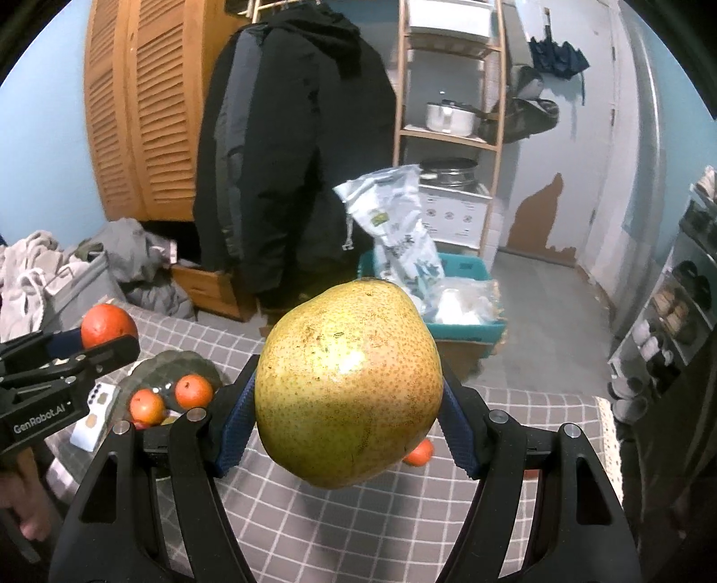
Can you tell how much farther the camera is from the point at x=123, y=250 than from the point at x=282, y=68, in centimeters? Answer in JSON.
Answer: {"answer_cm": 25.2}
What's the depth to the point at x=323, y=123, in centimeters? Answer in JSON.
Answer: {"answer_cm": 53.6}
between the point at x=276, y=220 and the point at x=348, y=431 which is further from camera
Answer in JSON.
Answer: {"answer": "point at x=276, y=220"}
What's the depth to the point at x=278, y=216, in centimeters? Answer in JSON.
Answer: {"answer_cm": 60.3}
Give me the depth of the point at x=339, y=83. Give it in centimeters. Answer in JSON.
Answer: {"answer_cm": 53.3}
